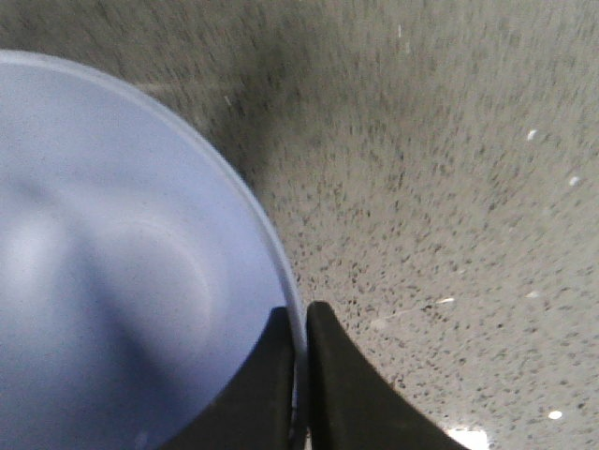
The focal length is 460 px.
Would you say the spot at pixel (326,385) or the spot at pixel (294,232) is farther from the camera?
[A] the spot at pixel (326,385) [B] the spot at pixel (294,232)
B
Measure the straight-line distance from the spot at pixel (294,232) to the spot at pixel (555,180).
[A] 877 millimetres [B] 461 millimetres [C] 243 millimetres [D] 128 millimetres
D
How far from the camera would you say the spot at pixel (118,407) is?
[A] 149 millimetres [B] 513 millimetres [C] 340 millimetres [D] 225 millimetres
A
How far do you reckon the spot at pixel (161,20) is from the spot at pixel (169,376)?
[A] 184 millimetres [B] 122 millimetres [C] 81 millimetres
A
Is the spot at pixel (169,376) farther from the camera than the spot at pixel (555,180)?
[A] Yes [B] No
B
